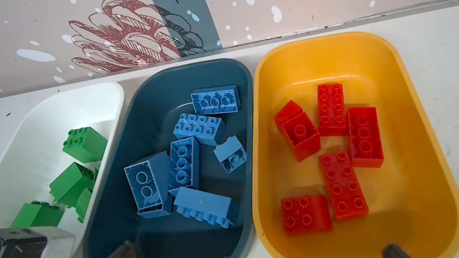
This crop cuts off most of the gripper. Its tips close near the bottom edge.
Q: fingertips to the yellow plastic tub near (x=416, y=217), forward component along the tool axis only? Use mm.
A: 108 mm.
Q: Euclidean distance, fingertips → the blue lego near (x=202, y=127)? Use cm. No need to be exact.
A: 25 cm.
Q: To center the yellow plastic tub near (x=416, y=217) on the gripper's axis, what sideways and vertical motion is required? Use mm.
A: Right by 153 mm, then down by 102 mm.
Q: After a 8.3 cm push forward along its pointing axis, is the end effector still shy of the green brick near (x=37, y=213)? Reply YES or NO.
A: YES.
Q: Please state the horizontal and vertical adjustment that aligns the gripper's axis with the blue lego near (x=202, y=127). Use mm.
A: Left by 72 mm, then down by 75 mm.
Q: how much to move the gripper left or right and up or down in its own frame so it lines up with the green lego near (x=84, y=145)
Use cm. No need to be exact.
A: Left by 24 cm, then down by 10 cm.
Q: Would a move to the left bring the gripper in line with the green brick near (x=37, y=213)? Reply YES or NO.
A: YES.
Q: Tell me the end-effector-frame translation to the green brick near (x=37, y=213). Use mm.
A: Left by 267 mm, then down by 147 mm, then forward by 159 mm.
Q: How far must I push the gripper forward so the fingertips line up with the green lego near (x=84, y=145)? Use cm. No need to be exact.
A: 23 cm.
